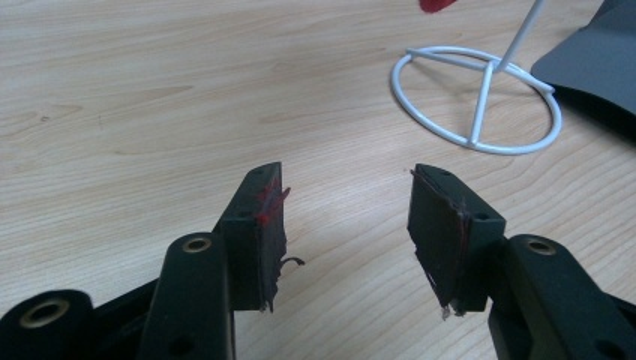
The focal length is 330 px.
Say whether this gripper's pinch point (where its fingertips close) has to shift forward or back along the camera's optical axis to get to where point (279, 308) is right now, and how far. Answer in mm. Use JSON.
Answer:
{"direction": "forward", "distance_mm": 33}

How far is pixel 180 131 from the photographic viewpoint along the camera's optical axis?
0.210m

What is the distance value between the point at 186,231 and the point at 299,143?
0.290ft

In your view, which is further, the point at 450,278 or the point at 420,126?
the point at 420,126

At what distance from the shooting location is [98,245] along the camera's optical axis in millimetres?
157

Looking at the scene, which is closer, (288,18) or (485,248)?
(485,248)

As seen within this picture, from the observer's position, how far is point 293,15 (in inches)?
12.84

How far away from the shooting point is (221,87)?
0.242 m

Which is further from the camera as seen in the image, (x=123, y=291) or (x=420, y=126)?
(x=420, y=126)

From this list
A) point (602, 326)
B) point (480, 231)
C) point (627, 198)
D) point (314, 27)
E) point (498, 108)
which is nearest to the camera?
point (602, 326)

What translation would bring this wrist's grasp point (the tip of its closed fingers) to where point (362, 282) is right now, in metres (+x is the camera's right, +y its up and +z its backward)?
(0.012, -0.042, -0.044)

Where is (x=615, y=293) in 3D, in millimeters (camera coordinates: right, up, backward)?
(154, -59, -168)

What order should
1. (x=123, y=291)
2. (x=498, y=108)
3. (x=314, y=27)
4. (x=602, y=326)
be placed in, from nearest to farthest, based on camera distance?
(x=602, y=326) → (x=123, y=291) → (x=498, y=108) → (x=314, y=27)

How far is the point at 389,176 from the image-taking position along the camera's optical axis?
20.3 cm

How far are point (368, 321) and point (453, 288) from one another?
0.077m

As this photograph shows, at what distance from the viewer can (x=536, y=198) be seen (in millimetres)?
203

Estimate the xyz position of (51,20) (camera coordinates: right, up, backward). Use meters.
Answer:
(-0.229, 0.138, -0.278)

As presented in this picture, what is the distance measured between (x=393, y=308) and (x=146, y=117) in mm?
191

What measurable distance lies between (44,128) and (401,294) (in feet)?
0.759

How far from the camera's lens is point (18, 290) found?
141 millimetres

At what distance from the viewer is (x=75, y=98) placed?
220mm

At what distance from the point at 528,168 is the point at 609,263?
7.0cm

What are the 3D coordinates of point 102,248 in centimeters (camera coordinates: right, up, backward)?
(-10.4, -3.3, -15.6)

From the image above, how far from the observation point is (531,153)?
0.230 m

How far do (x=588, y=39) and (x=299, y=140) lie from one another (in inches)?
11.73

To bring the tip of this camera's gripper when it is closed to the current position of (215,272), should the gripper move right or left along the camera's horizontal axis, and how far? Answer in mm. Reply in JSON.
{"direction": "left", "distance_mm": 29}

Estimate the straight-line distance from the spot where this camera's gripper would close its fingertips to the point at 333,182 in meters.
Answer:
0.082
